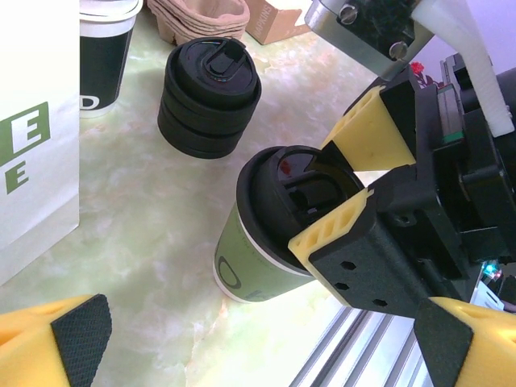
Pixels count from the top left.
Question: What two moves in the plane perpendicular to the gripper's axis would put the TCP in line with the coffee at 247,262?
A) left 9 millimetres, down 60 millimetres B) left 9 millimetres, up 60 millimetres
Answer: A

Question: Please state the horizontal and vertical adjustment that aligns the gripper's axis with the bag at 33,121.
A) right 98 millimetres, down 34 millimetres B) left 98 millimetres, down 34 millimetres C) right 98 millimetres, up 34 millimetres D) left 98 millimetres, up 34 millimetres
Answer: D

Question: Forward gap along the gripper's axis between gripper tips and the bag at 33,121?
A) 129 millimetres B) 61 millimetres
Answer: B

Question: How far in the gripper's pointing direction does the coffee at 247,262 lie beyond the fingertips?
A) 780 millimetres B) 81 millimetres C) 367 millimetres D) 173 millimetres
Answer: B

